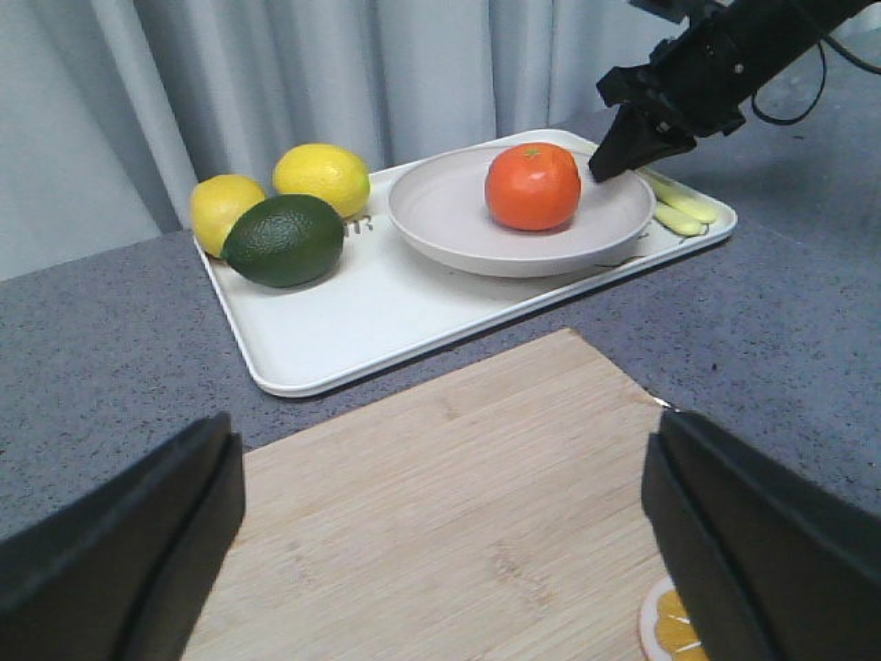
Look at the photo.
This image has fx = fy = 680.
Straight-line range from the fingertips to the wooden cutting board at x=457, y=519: 20cm.
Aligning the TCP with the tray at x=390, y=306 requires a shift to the left.
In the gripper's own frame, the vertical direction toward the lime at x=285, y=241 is down.
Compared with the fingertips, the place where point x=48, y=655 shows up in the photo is lower.
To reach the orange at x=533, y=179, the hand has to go right.
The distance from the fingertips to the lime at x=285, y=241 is 38cm.
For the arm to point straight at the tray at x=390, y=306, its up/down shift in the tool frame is 10cm down.
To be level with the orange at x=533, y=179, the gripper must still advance 40cm.
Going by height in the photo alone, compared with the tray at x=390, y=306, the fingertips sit lower.
